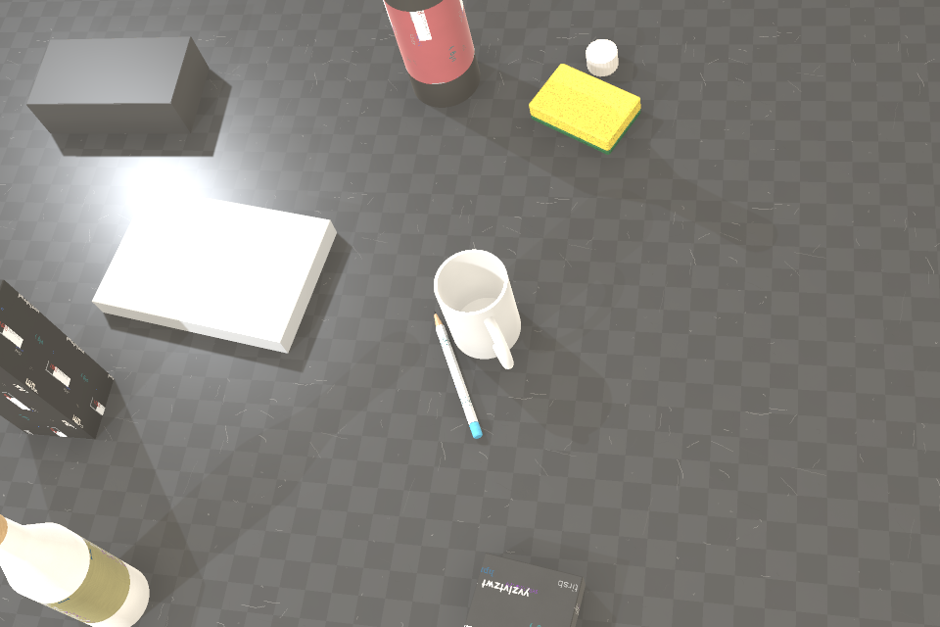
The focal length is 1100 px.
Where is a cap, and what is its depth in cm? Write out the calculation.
Position in the image: (601, 57)
Edge pixels: (600, 39), (603, 75)
Size in pixels = √((603 − 600)² + (75 − 39)²) = 36 px
True size ≈ 3.9 cm
Depth = focal length × true size / size in pixels = 1100 × 3.9 / 36 = 119.2 cm
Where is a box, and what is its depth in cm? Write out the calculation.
Position in the image: (119, 85)
Edge pixels: (33, 86), (203, 84)
Size in pixels = √((203 − 33)² + (86 − 84)²) = 170 px
True size ≈ 18.8 cm
Depth = focal length × true size / size in pixels = 1100 × 18.8 / 170 = 121.6 cm
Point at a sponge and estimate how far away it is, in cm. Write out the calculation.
Position in the image: (585, 108)
Edge pixels: (541, 87), (628, 128)
Size in pixels = √((628 − 541)² + (128 − 87)²) = 96 px
True size ≈ 10.3 cm
Depth = focal length × true size / size in pixels = 1100 × 10.3 / 96 = 118.0 cm
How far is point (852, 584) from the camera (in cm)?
90.2
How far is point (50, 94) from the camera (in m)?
1.231
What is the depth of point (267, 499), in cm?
102.4
